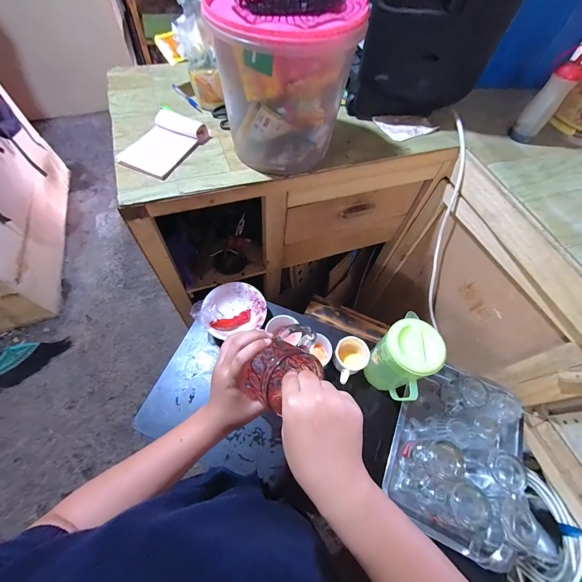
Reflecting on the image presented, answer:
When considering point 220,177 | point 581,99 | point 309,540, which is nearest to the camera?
point 309,540

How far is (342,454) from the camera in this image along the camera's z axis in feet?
0.814

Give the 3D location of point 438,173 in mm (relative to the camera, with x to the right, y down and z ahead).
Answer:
(384, -306, 752)

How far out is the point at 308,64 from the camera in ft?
1.433

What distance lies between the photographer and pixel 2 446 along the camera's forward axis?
1134mm

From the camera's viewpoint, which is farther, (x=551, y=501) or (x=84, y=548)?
(x=551, y=501)

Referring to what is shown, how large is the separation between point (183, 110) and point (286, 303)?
2.152 feet

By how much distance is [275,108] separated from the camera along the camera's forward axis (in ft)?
1.569

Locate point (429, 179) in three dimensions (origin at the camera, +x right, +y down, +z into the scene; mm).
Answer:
(369, -298, 766)

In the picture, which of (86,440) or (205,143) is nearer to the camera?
(205,143)

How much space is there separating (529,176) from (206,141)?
726mm

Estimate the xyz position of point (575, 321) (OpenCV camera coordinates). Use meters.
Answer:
(0.547, 0.059, 0.553)

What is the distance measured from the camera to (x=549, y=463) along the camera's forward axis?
2.206ft

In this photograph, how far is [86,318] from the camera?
141.0 cm

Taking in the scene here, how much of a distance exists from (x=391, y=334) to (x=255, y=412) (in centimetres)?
31.0

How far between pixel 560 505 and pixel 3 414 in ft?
6.230

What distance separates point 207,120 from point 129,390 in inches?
45.73

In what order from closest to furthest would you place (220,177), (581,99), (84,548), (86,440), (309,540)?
(84,548) < (309,540) < (220,177) < (581,99) < (86,440)

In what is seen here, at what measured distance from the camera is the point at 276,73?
1.429 ft

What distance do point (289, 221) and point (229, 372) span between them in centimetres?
46.2

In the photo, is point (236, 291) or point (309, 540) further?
point (236, 291)

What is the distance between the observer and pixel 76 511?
32.3 cm

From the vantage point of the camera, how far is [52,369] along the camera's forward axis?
1283 millimetres
